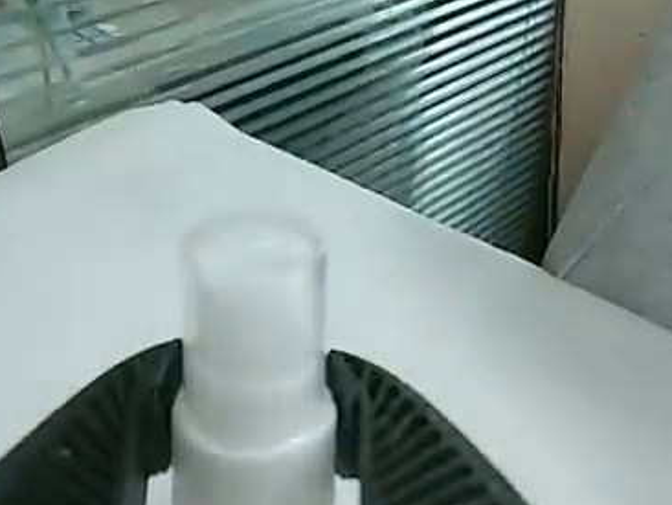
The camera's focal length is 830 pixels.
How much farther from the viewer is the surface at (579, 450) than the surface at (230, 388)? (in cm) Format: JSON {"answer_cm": 30.0}
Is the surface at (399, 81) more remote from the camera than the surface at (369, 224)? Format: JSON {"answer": true}
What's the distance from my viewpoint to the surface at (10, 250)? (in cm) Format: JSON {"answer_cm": 55.9}
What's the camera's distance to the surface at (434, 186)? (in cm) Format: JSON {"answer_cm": 119.0}
